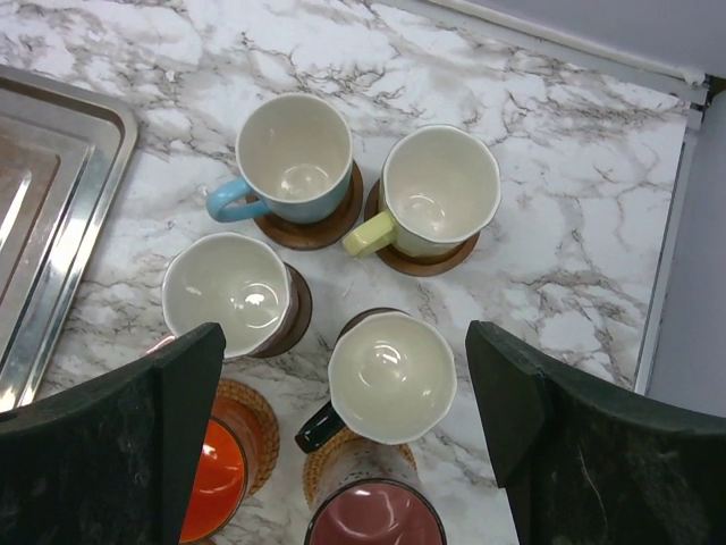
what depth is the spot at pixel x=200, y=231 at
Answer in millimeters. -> 415 mm
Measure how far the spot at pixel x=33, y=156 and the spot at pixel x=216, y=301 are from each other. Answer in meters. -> 0.244 m
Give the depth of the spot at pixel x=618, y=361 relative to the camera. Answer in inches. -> 16.4 in
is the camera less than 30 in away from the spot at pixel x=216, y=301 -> yes
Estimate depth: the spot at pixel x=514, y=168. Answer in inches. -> 17.3 in
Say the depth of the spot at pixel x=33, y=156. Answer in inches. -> 16.4 in
